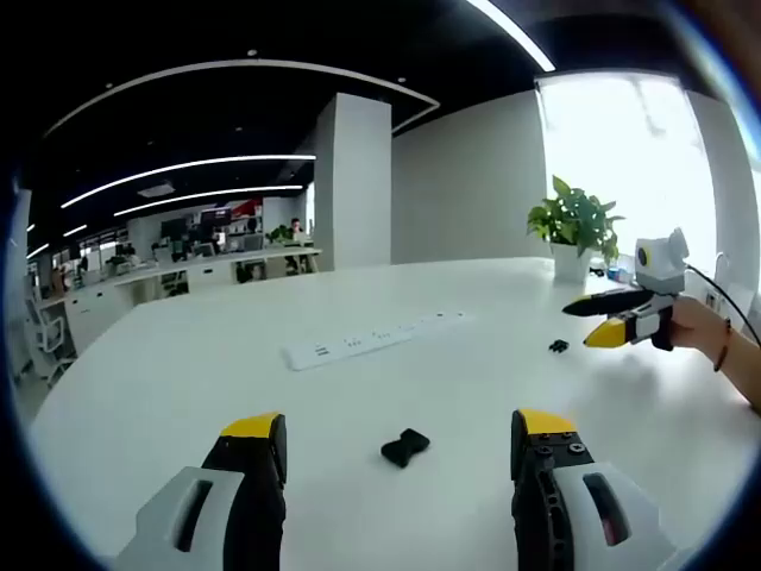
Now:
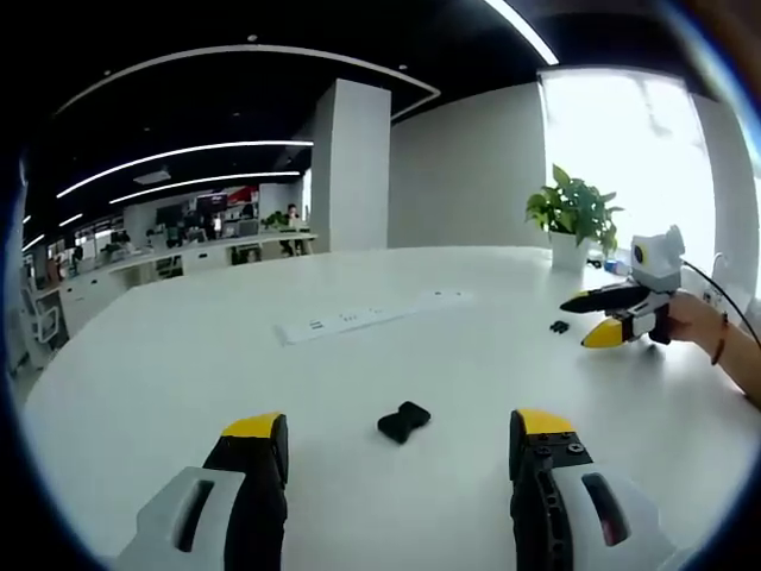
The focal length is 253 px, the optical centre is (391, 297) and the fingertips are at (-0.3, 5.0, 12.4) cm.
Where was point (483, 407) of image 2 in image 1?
[483, 429]
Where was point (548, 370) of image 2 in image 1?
[547, 390]
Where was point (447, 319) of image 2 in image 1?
[449, 342]
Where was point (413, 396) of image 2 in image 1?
[414, 424]
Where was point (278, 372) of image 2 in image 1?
[285, 398]
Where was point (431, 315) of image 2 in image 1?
[432, 339]
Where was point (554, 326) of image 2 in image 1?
[554, 346]
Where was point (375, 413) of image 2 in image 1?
[377, 440]
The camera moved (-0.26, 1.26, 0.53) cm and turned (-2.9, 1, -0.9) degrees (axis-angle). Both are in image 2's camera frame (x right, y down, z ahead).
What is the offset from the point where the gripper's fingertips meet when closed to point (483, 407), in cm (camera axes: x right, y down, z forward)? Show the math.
In image 1: (483, 429)
Lens distortion: too large to triangulate
Depth ≈ 15.4 cm
Right of the camera ≈ 6.3 cm
Down from the camera ≈ 7.5 cm
Offset = (right, down, depth) − fingertips = (6.3, 7.5, 15.4) − (-0.3, 5.0, 12.4) = (6.6, 2.5, 3.0) cm
If I closed now, would that point be between the fingertips? no
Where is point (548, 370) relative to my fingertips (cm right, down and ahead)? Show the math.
In image 1: (547, 390)
Lens distortion: too large to triangulate
Depth ≈ 18.8 cm
Right of the camera ≈ 14.1 cm
Down from the camera ≈ 6.5 cm
Offset = (right, down, depth) − fingertips = (14.1, 6.5, 18.8) − (-0.3, 5.0, 12.4) = (14.4, 1.5, 6.4) cm
If I closed now, would that point be between the fingertips? no
